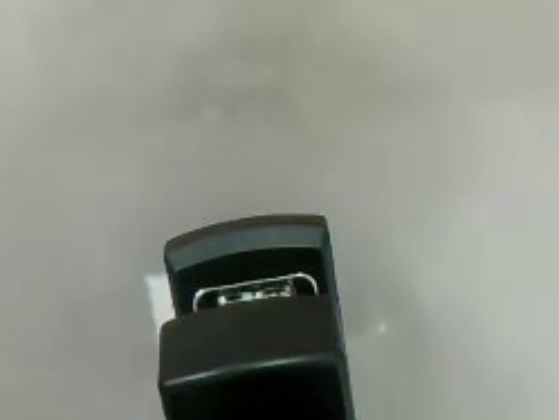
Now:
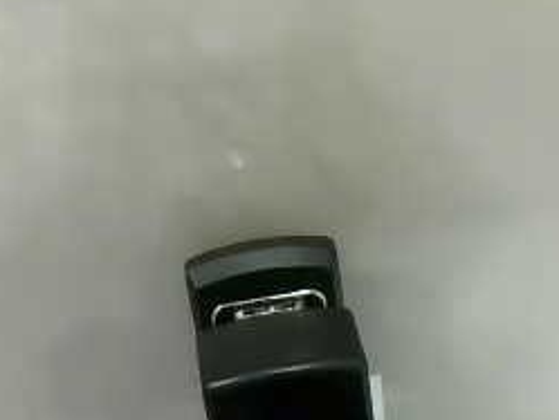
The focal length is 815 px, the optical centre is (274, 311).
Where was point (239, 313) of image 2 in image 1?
moved
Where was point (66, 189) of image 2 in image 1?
out of view
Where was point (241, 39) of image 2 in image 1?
out of view
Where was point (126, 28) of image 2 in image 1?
out of view
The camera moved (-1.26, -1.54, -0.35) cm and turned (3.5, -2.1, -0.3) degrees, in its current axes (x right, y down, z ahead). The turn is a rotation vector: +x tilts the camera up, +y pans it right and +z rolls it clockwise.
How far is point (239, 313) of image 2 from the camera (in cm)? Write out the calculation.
In image 1: it moved, so can't triangulate
Depth by eye ≈ 16.3 cm
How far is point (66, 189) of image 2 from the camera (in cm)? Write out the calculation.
In image 1: out of view, so can't triangulate
Depth by eye ≈ 17.0 cm
